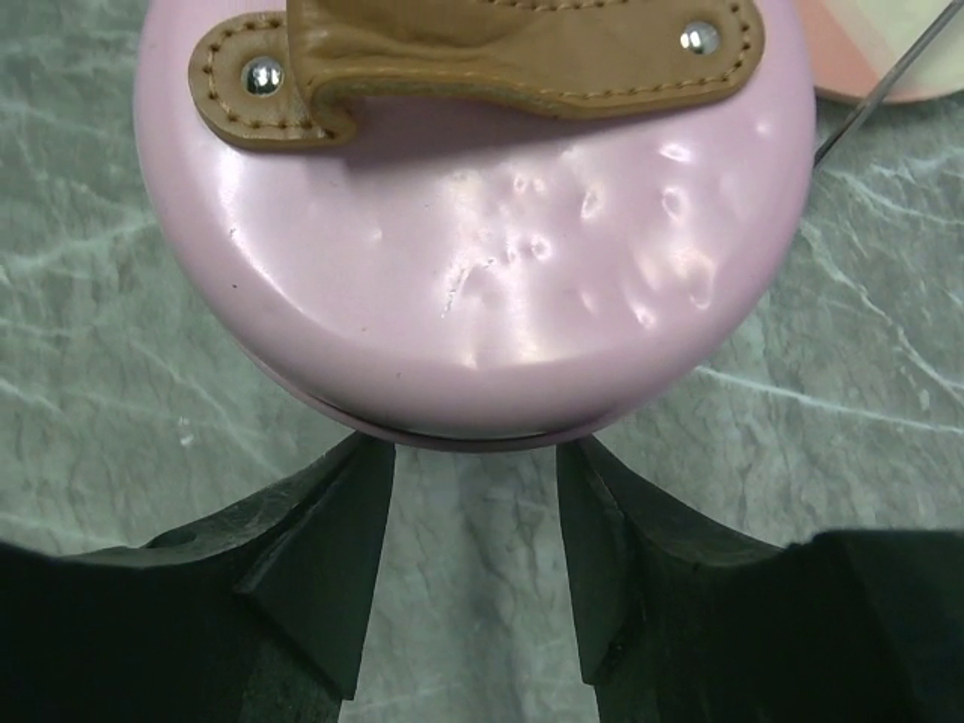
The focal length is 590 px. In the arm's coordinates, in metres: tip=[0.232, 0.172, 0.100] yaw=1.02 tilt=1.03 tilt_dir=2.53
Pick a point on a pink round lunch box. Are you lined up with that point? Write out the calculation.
Pink round lunch box: pixel (476, 277)
Where the gripper would land, going straight down: (472, 431)
Error right in the picture ~ -0.003 m
Error up in the picture ~ 0.018 m
Picture right, in the arm's axes = (cos(yaw), sin(yaw)) = (cos(1.02), sin(1.02)) = (0.523, 0.852)
Picture up, in the arm's axes = (-sin(yaw), cos(yaw)) = (-0.852, 0.523)
Move = error right * picture right + error up * picture up = -0.003 * (0.523, 0.852) + 0.018 * (-0.852, 0.523) = (-0.017, 0.007) m
New position = tip + move = (0.232, 0.172) + (-0.017, 0.007) = (0.215, 0.179) m
Distance to move = sqrt((-0.017)**2 + 0.007**2) = 0.018 m
Lined up (within 0.02 m)? 0.018 < 0.02, so yes
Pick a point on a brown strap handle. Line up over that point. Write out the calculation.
Brown strap handle: pixel (561, 59)
Where the gripper would land, going straight down: (472, 431)
Error right in the picture ~ 0.008 m
Error up in the picture ~ 0.048 m
Picture right, in the arm's axes = (cos(yaw), sin(yaw)) = (cos(1.02), sin(1.02)) = (0.523, 0.852)
Picture up, in the arm's axes = (-sin(yaw), cos(yaw)) = (-0.852, 0.523)
Move = error right * picture right + error up * picture up = 0.008 * (0.523, 0.852) + 0.048 * (-0.852, 0.523) = (-0.037, 0.032) m
New position = tip + move = (0.232, 0.172) + (-0.037, 0.032) = (0.195, 0.204) m
Distance to move = sqrt((-0.037)**2 + 0.032**2) = 0.049 m
Lined up before moving (within 0.02 m)? 0.049 >= 0.02, so no
